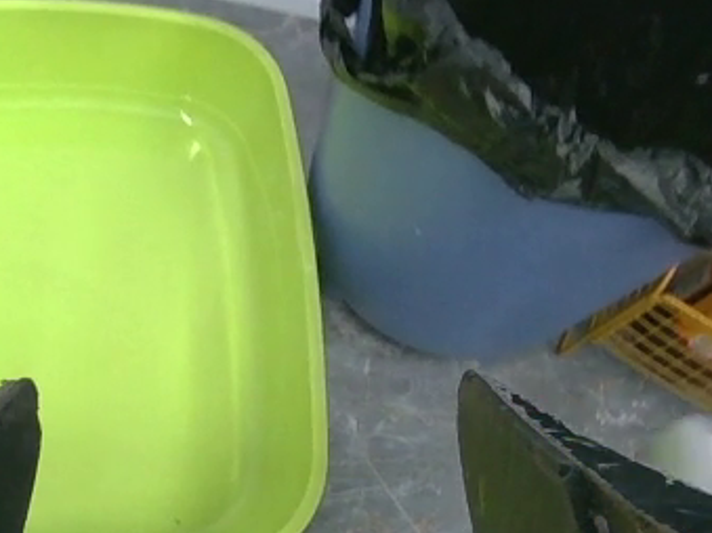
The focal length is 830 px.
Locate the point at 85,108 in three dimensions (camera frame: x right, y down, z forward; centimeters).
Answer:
(-19.2, -11.3, 56.9)

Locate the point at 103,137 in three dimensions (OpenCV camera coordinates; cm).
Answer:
(-17.7, -9.1, 56.6)

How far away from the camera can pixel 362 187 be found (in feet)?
1.462

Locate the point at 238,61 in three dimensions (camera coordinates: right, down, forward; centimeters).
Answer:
(-7.9, -13.6, 54.6)

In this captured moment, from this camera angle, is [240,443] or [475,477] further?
[240,443]

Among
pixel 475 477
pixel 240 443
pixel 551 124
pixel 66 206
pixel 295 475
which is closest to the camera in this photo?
pixel 475 477

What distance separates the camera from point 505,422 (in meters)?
0.125

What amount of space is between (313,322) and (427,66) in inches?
7.47

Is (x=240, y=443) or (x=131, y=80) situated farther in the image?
(x=131, y=80)

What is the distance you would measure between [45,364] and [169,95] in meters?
0.212

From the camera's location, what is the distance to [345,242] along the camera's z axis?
49.6 centimetres

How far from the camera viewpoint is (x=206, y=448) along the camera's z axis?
1.623 feet

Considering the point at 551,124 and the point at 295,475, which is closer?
the point at 551,124

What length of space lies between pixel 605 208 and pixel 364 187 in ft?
0.500

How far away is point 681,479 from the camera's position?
0.777ft

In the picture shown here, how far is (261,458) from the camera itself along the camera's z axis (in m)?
0.485

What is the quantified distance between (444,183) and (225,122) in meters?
0.241

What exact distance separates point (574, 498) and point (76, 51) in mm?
524

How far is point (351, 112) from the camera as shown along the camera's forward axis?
1.396 feet

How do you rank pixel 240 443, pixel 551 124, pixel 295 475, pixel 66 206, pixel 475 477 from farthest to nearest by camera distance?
pixel 66 206, pixel 240 443, pixel 295 475, pixel 551 124, pixel 475 477

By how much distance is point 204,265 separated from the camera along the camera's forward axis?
54.6 centimetres

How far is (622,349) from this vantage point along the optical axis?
0.583 meters

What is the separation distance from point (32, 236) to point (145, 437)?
6.04 inches
